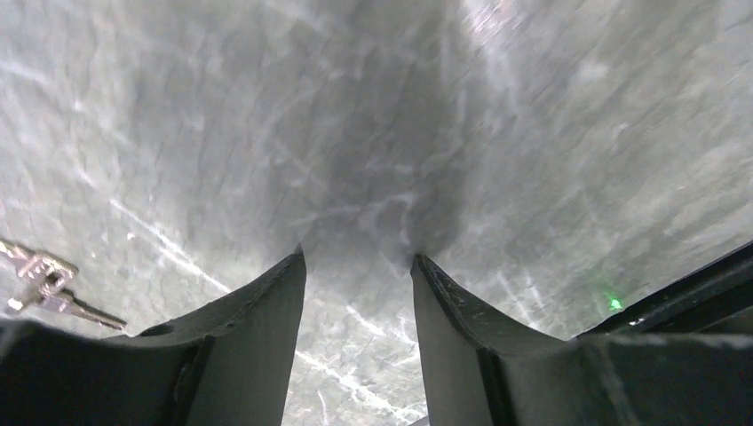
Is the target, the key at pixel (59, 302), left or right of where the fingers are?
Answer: left
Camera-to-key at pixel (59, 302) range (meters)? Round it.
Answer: 0.16
